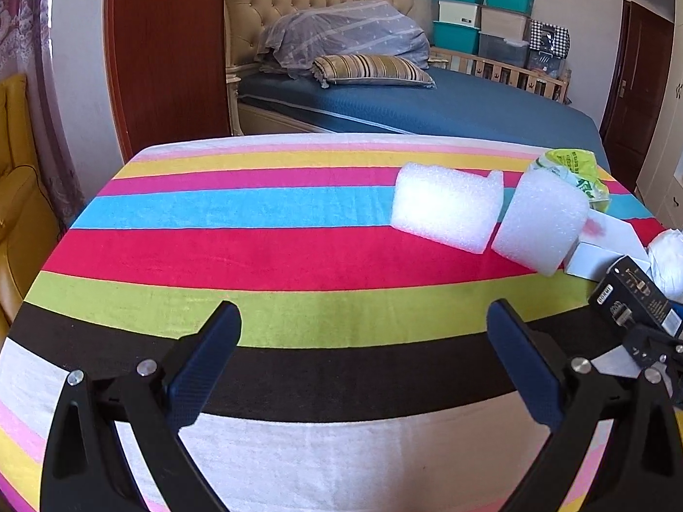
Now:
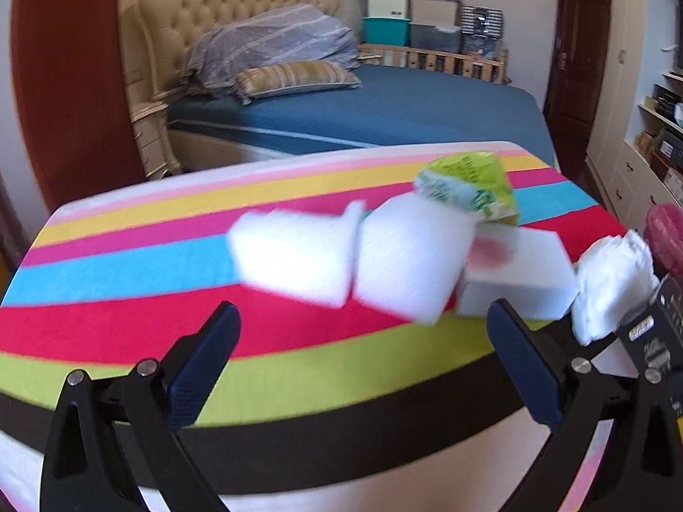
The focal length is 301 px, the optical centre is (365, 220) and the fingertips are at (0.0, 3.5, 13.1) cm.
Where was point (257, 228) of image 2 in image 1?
[427, 176]
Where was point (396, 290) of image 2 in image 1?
[529, 244]
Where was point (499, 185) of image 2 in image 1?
[595, 178]
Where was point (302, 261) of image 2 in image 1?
[464, 208]
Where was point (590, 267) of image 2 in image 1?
[658, 249]
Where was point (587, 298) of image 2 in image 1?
[655, 271]
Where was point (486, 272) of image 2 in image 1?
[590, 239]
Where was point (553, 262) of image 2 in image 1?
[631, 242]
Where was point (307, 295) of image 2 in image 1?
[457, 240]
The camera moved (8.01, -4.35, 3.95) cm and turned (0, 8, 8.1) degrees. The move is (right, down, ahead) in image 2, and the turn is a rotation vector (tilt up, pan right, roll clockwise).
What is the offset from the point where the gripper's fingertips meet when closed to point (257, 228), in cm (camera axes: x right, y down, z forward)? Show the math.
Match in image 1: (427, 176)
Lens distortion: small
Without the rotation = (427, 176) rotated by (0, -8, -8.1) degrees = (378, 172)
Shift in x = 378 − 257 = 121 px
Pixels from centre = 378 − 365 = 13 px
Depth = (focal length × move right − pixels from centre × move ahead) ÷ shift = (301 × 8.01 − 13 × 3.95) ÷ 121 = (2411.01 − 51.35) ÷ 121 = 2359.66 ÷ 121 = 19.5 cm
Right of the camera ≈ -7.3 cm
Down from the camera ≈ 0.5 cm
From the fingertips = (right, down, depth) − fingertips = (-7.3, 0.5, 19.5) − (0.0, 3.5, 13.1) = (-7.3, -3.0, 6.4) cm
Between the fingers? no
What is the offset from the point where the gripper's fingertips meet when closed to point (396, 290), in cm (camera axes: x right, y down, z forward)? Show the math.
Match in image 1: (529, 244)
Lens distortion: too large to triangulate
Depth ≈ 17.9 cm
Right of the camera = (x − centre x) × depth ÷ focal length = (396 − 365) × 17.9 ÷ 301 = 1.8 cm
Down from the camera = (y − centre y) × depth ÷ focal length = (290 − 220) × 17.9 ÷ 301 = 4.2 cm
From the fingertips = (right, down, depth) − fingertips = (1.8, 4.2, 17.9) − (0.0, 3.5, 13.1) = (1.8, 0.7, 4.8) cm
Between the fingers? no
